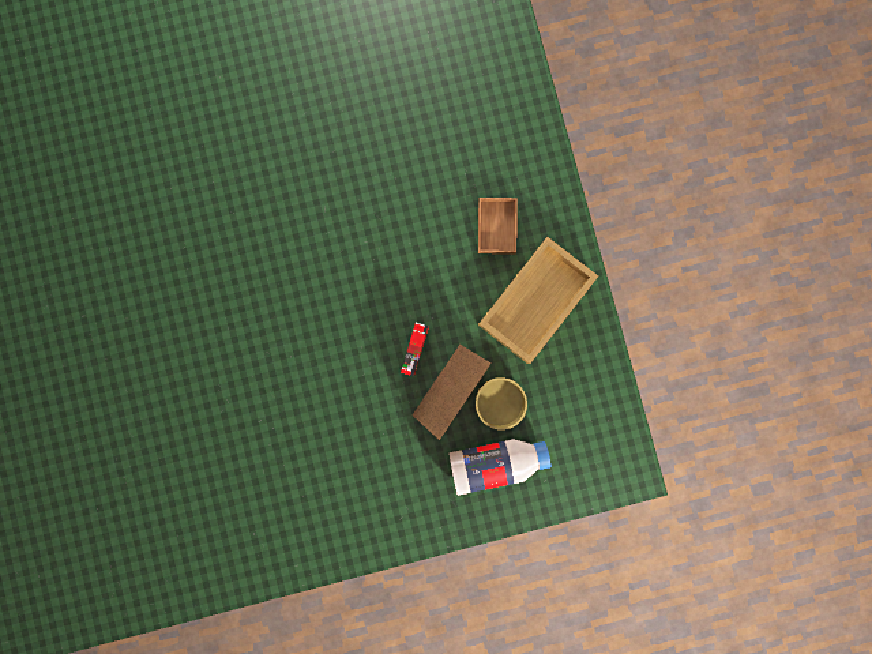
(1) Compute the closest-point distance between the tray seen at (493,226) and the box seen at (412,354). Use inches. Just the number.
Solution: 4
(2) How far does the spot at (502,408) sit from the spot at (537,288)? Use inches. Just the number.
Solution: 6
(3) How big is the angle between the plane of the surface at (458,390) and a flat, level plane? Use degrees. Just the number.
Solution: 57
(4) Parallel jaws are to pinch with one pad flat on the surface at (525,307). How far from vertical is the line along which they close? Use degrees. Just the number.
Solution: 0
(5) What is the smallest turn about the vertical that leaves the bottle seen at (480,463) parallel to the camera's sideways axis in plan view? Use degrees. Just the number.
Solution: 12
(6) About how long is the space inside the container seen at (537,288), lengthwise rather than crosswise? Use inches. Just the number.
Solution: 4
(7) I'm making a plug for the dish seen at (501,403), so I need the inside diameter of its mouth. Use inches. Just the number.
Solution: 2
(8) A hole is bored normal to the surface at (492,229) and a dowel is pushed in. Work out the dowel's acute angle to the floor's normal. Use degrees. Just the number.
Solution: 0
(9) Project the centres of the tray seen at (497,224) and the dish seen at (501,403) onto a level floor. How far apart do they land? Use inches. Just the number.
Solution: 8
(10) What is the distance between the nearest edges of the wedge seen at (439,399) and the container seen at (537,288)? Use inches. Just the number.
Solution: 1
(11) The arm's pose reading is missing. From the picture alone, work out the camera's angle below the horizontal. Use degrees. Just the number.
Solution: 87
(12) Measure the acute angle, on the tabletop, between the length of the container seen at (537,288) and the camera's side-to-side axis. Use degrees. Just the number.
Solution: 52
